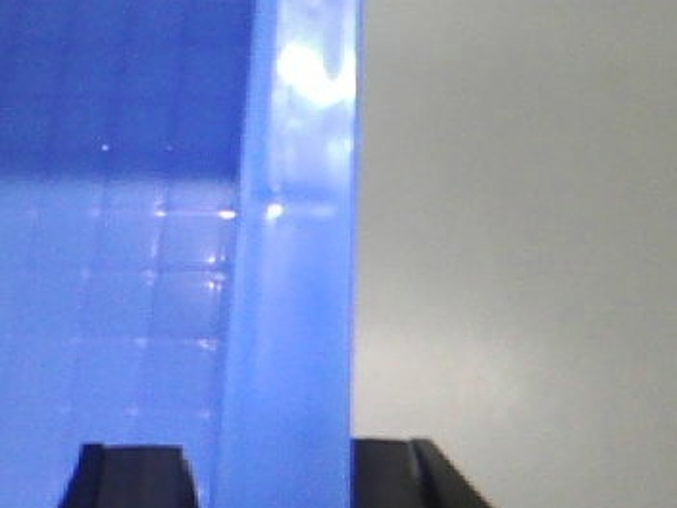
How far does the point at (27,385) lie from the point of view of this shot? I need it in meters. 0.271 m.
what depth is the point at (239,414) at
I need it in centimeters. 12.3 cm.
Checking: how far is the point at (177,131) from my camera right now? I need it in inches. 12.2 in.
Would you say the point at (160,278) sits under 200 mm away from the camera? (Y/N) N.
